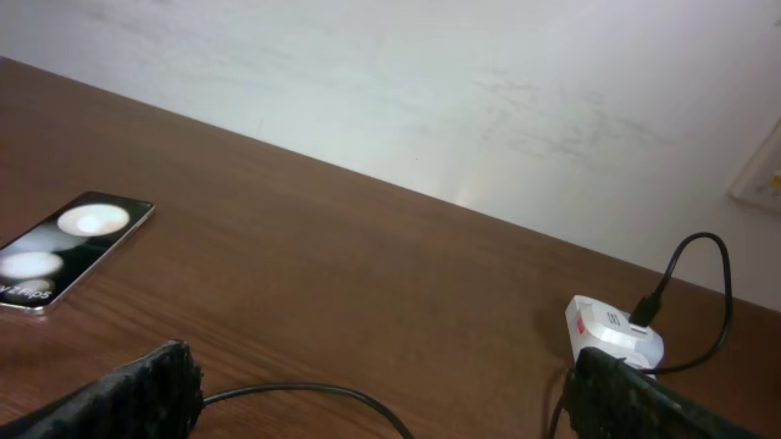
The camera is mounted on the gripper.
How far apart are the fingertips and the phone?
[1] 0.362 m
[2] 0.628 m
[1]
